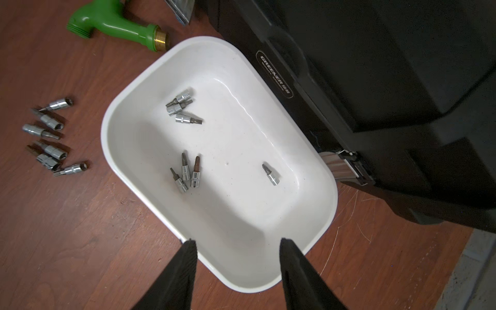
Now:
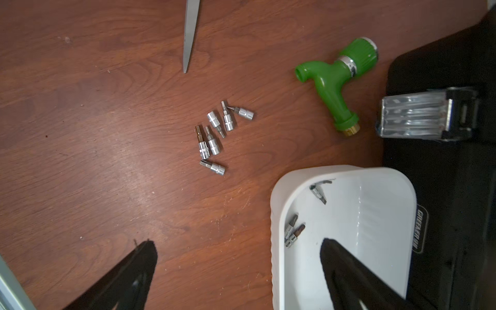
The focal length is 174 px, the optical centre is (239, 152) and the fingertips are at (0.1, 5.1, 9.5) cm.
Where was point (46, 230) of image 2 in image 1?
out of view
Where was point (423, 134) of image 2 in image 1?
out of view
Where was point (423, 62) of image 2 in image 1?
out of view
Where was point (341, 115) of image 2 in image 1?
[140, 35]
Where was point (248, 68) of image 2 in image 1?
[35, 65]
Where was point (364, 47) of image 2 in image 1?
out of view
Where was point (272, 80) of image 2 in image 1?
[66, 57]
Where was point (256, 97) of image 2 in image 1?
[63, 82]
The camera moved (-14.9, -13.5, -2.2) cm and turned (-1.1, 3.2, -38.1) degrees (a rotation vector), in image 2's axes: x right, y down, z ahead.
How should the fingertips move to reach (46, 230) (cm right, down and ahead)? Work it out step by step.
In image 1: out of view, so can't triangulate
Depth ≈ 20.8 cm
Right of the camera ≈ -23.2 cm
Down from the camera ≈ 8.7 cm
From the fingertips = (right, down, depth) − fingertips = (-23.2, 8.7, 20.8) − (0.1, 5.1, 9.5) = (-23.3, 3.6, 11.3) cm
Between the fingers? no
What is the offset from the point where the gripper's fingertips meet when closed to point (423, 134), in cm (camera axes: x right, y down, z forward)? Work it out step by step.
In image 1: out of view, so can't triangulate
Depth ≈ 18.4 cm
Right of the camera = (x − centre x) × depth / focal length = (423 − 239) × 18.4 / 174 = 19.5 cm
Down from the camera = (y − centre y) × depth / focal length = (134 − 152) × 18.4 / 174 = -1.9 cm
From the fingertips = (right, down, depth) − fingertips = (19.5, -1.9, 18.4) − (0.1, 5.1, 9.5) = (19.4, -7.0, 8.9) cm
Between the fingers? no
